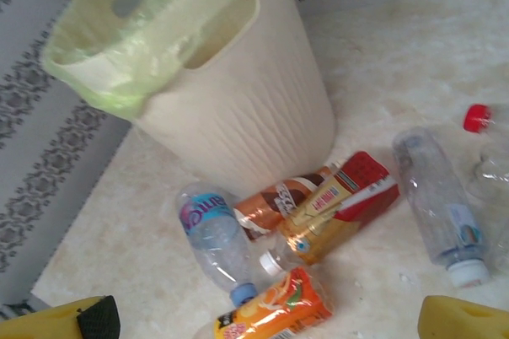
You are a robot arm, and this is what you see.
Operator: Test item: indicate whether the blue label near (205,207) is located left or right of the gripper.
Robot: left
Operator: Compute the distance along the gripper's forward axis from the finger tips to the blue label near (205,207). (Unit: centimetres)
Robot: approx. 32.9 centimetres
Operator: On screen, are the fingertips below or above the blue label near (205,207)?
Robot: below
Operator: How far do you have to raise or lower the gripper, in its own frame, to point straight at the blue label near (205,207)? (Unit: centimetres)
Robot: down by 14.9 centimetres
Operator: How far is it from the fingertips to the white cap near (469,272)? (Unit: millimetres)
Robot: approx. 283 millimetres
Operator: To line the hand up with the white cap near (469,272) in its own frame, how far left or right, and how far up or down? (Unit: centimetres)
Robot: right by 18.7 centimetres and down by 13.0 centimetres
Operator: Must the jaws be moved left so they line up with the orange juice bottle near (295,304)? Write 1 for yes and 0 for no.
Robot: 0
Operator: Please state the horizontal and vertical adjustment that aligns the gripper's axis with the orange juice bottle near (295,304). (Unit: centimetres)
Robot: right by 3.0 centimetres and down by 18.3 centimetres
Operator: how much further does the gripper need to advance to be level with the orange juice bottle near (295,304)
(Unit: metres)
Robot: approx. 0.185 metres
